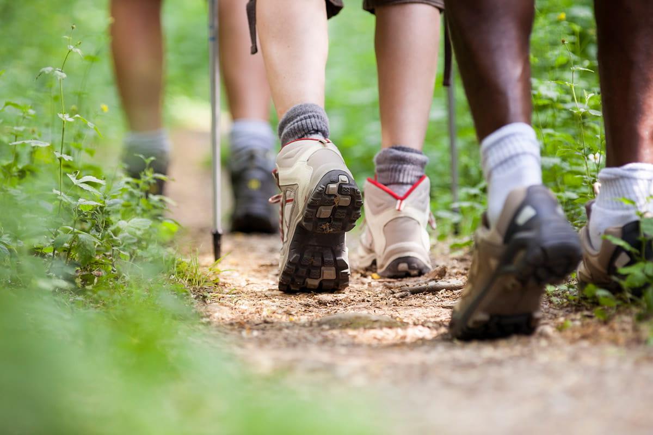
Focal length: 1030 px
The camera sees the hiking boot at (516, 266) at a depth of 46.1 in.
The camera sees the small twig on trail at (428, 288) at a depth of 61.5 in.
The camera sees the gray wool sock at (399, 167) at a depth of 66.8 in.
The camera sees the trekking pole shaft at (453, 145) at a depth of 88.5 in.
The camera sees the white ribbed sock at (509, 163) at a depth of 47.7 in.
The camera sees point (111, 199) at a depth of 61.8 in.
